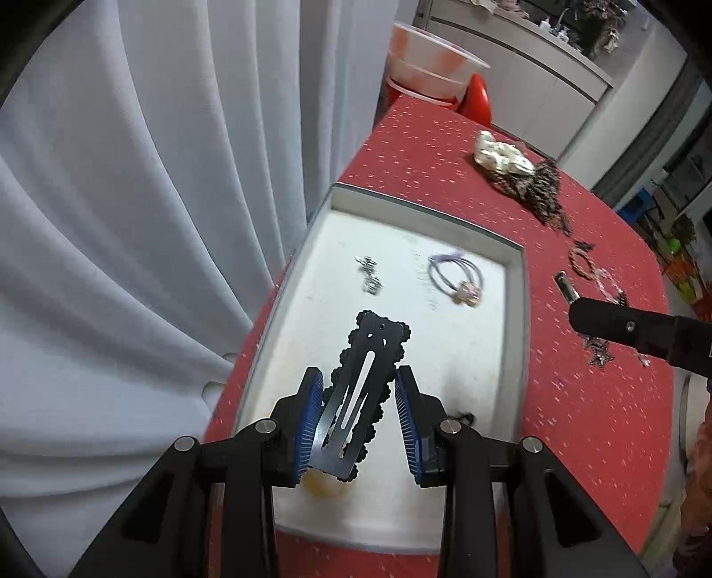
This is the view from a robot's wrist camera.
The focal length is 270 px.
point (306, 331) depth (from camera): 22.0 centimetres
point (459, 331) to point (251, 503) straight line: 22.0 centimetres
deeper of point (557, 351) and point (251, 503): point (557, 351)
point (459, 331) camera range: 23.5 centimetres
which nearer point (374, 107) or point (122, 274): point (122, 274)
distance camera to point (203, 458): 6.6 centimetres
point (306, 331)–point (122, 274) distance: 25.3 centimetres
